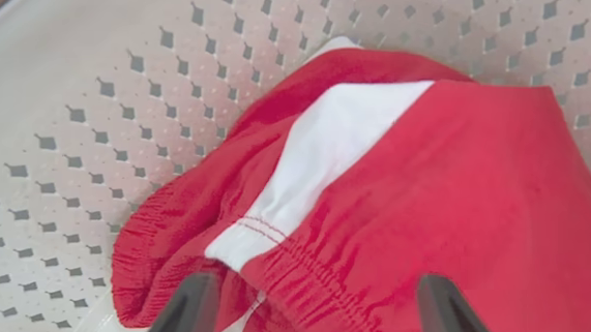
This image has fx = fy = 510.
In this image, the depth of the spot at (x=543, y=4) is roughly 18.1 cm.
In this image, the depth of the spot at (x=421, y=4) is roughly 21.0 cm.
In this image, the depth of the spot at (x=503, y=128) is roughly 16.1 cm.
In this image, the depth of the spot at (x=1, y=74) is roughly 14.2 cm.
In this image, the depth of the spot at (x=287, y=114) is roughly 21.1 cm.
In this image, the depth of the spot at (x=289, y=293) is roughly 14.4 cm.
